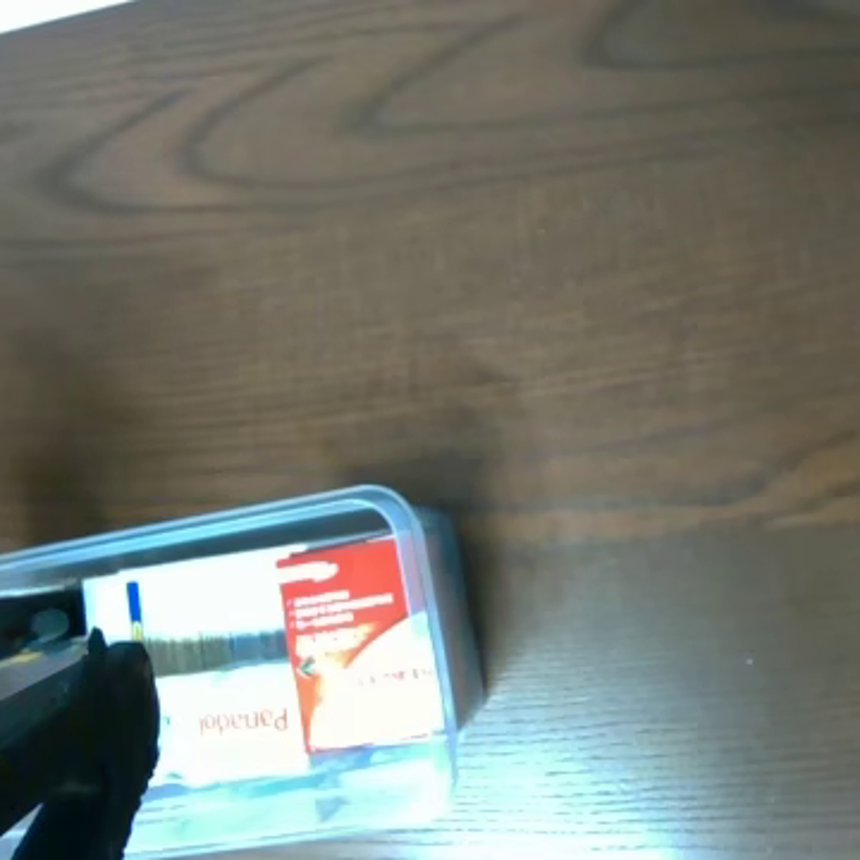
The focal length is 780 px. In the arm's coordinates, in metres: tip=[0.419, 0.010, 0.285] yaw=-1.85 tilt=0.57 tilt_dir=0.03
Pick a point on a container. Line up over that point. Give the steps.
Container: pixel (361, 779)
Spot straight below the gripper: (652, 562)
Offset right in the picture ≈ -0.128 m
Offset up in the picture ≈ -0.097 m
Picture right, in the arm's axes = (cos(yaw), sin(yaw)) = (cos(-1.85), sin(-1.85)) = (-0.276, -0.961)
Picture up, in the arm's axes = (-sin(yaw), cos(yaw)) = (0.961, -0.276)
Move = offset right × picture right + offset up × picture up = -0.128 × (-0.276, -0.961) + (-0.097) × (0.961, -0.276) = (-0.058, 0.150) m
Target = tip + move = (0.419, 0.010) + (-0.058, 0.150) = (0.361, 0.160) m
Distance to move = √((-0.058)² + 0.150²) = 0.161 m
Lined up before moving (within 0.02 m)? 0.161 ≥ 0.02, so no
